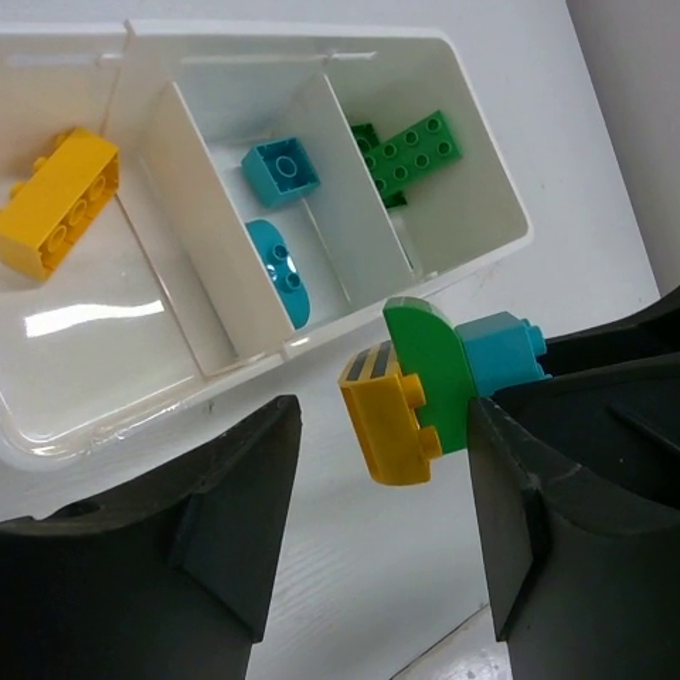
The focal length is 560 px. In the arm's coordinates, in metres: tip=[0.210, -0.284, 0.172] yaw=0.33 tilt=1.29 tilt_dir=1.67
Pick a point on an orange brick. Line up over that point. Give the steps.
Orange brick: at (51, 199)
Spot straight below the gripper: (367, 415)
Error right in the image ≈ -0.082 m
Error up in the image ≈ 0.101 m
Image right, in the arm's axes = (cos(yaw), sin(yaw)) = (cos(0.33), sin(0.33)) = (0.946, 0.324)
Image up, in the arm's axes = (-sin(yaw), cos(yaw)) = (-0.324, 0.946)
Move = error right * image right + error up * image up = -0.082 * (0.946, 0.324) + 0.101 * (-0.324, 0.946) = (-0.110, 0.069) m
New position = tip + move = (0.210, -0.284) + (-0.110, 0.069) = (0.100, -0.215) m
Distance to move = sqrt((-0.110)^2 + 0.069^2) = 0.130 m
Lined up already (within 0.02 m)? 0.130 >= 0.02, so no
